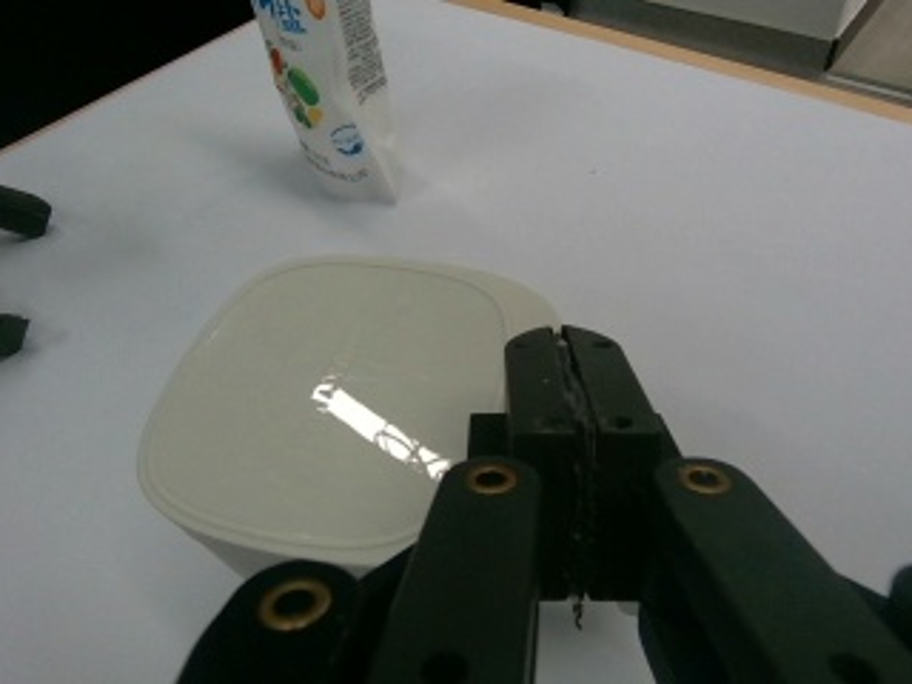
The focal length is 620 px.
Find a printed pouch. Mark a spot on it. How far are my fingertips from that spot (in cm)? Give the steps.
Where the fingertips would meet: at (551, 389), depth ≈ 11.2 cm
Printed pouch: at (320, 38), depth ≈ 27.8 cm
Forward = object depth − fingertip depth = 27.8 − 11.2 = 16.6 cm
Right of the fingertips ≈ -9.1 cm
Down from the fingertips ≈ -14.6 cm
Distance = √(forward² + right² + down²) = √(16.6² + (-9.1)² + (-14.6)²) = 23.9 cm
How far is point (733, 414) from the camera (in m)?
0.247
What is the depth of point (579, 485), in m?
0.083
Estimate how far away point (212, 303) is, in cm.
31.5
